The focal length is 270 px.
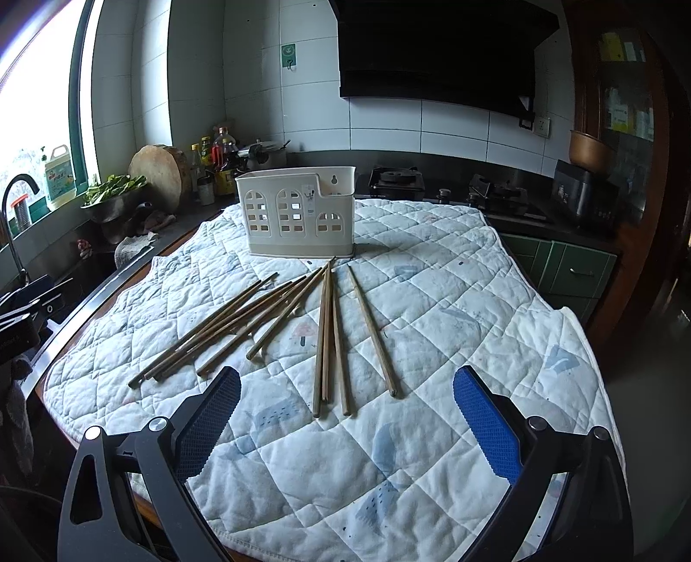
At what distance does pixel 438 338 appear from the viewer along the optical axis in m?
0.284

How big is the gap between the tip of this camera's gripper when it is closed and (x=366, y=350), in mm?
150

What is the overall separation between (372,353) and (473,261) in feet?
0.903

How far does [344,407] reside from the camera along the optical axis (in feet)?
0.702

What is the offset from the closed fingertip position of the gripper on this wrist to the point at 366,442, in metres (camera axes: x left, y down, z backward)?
(-0.017, 0.083, -0.061)

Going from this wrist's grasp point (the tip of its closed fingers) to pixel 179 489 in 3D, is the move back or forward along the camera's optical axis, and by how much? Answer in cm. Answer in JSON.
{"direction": "back", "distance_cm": 8.9}

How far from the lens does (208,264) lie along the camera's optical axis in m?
0.442

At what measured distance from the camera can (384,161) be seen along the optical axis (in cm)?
111.8

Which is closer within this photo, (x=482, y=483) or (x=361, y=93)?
(x=482, y=483)

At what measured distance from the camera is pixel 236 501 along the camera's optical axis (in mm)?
143

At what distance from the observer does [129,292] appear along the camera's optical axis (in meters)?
0.377

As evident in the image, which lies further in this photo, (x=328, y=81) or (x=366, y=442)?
(x=328, y=81)

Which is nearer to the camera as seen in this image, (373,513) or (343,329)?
(373,513)

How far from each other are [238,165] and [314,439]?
102.4 centimetres

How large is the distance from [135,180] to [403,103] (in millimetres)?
1140

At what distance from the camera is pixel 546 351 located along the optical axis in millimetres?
237

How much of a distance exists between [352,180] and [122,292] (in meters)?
0.472

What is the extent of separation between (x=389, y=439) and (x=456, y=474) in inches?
2.52

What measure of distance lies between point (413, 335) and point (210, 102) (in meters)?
1.364

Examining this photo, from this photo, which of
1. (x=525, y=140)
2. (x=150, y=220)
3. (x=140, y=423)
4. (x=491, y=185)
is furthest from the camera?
(x=525, y=140)

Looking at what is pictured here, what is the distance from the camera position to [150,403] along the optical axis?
0.209 m

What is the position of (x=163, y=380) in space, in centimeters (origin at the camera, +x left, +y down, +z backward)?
(20.0, 9.5, -23.4)

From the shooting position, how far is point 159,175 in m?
0.713

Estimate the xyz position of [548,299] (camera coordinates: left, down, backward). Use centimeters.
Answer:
(-78.9, 2.1, -80.6)

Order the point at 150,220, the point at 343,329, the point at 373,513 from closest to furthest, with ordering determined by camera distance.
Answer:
the point at 373,513
the point at 343,329
the point at 150,220

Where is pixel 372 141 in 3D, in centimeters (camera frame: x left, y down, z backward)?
(-12.9, -71.3, -109.1)

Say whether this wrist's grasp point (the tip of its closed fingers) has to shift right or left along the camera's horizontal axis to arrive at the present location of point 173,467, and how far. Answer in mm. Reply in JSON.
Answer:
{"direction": "left", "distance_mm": 50}
